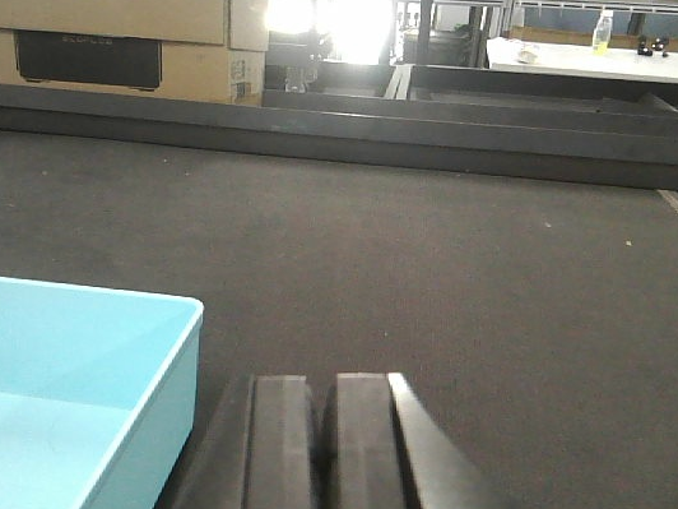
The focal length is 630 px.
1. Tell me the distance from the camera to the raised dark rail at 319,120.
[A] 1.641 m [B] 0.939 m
[B]
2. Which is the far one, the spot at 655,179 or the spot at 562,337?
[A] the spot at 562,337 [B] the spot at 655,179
[B]
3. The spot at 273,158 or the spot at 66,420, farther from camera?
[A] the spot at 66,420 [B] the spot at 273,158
[B]
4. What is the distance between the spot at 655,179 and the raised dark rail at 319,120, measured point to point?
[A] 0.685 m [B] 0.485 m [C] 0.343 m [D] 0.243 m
[B]
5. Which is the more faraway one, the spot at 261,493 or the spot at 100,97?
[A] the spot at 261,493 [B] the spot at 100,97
[B]
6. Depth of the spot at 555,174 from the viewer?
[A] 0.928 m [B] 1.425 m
[A]
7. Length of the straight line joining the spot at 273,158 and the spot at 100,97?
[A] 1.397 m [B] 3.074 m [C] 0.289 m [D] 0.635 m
[C]
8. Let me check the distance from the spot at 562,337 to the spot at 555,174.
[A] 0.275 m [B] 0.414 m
[B]
